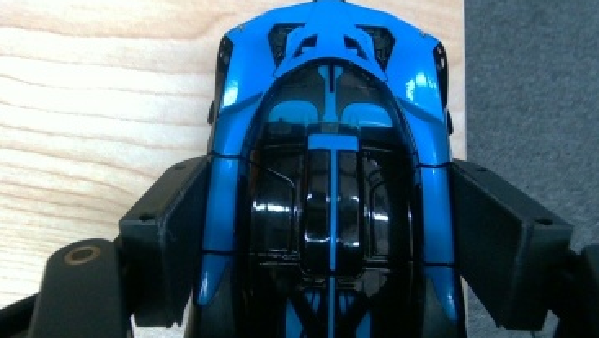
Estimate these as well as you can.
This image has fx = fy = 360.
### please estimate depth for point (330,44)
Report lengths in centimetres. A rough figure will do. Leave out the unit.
9

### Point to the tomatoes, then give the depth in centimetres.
Tomatoes not found

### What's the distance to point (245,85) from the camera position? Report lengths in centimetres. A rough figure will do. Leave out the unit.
9

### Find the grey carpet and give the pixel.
(545,67)

